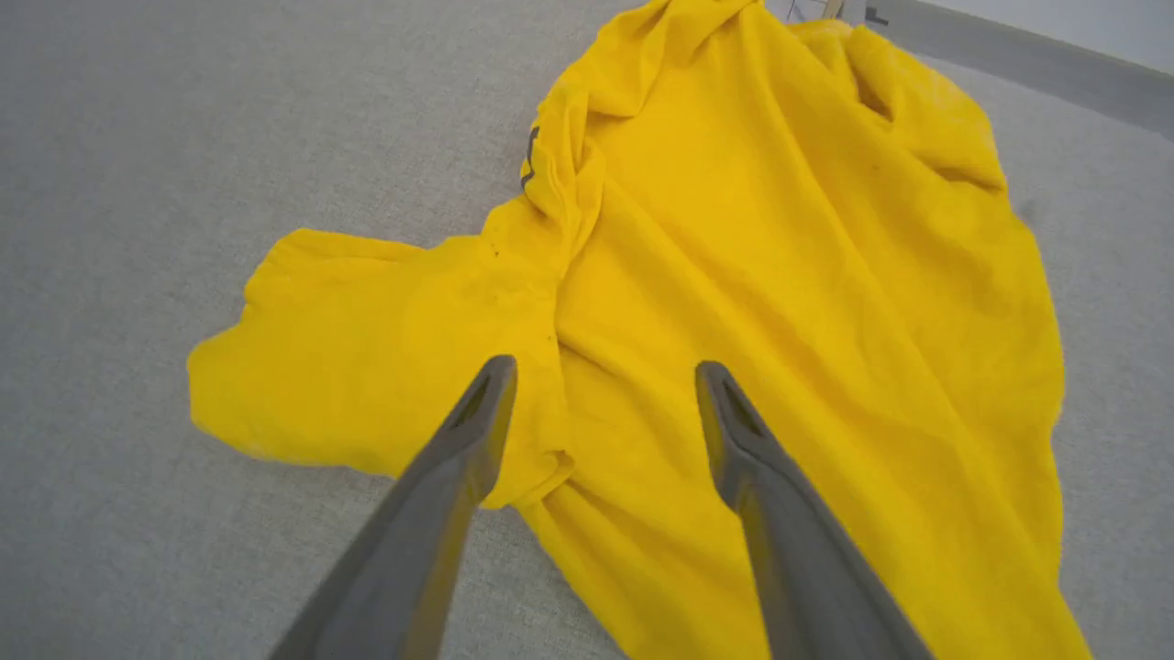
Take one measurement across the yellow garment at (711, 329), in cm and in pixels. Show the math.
True span: about 33.7 cm
Edges: (224, 332), (1055, 328)
Apparent span = sqrt((1055 - 224)^2 + (332 - 328)^2) = 831 px
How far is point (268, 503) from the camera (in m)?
0.170
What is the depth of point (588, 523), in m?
0.163
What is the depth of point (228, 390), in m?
0.159
